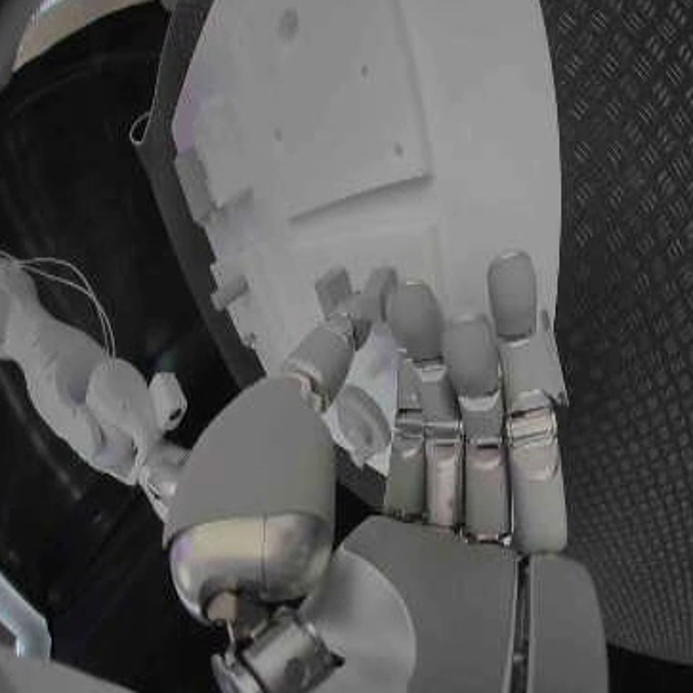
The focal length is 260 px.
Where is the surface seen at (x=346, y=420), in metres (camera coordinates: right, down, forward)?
(-0.001, 0.055, 0.236)

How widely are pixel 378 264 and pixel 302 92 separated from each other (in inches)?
3.42

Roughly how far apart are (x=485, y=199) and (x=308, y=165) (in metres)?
0.10

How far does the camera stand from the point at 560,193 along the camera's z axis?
0.07 metres

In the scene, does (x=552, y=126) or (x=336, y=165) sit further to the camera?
(x=336, y=165)

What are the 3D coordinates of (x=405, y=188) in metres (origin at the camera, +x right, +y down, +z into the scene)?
(0.026, -0.060, 0.110)

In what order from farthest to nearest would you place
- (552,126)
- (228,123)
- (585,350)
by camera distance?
(228,123) > (585,350) > (552,126)

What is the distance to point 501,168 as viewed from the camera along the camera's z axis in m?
0.08

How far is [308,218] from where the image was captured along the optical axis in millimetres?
166

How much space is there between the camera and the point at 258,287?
10.12 inches

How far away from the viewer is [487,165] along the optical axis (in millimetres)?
80

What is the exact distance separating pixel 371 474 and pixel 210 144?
1.130 ft

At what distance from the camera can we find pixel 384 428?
217 millimetres

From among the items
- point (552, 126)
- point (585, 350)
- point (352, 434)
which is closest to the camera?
point (552, 126)

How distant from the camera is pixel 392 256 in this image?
12.0cm

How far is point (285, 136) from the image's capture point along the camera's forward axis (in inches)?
5.32

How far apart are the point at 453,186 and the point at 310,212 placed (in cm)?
9.8

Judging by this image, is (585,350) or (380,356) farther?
(380,356)

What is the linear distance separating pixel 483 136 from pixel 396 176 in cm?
3.9

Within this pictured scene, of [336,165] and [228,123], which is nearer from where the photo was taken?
[336,165]

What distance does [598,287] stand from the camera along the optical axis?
66 millimetres

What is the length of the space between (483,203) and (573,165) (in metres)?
0.04

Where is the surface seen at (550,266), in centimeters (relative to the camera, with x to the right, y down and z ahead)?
(7.9, -2.7, 7.9)
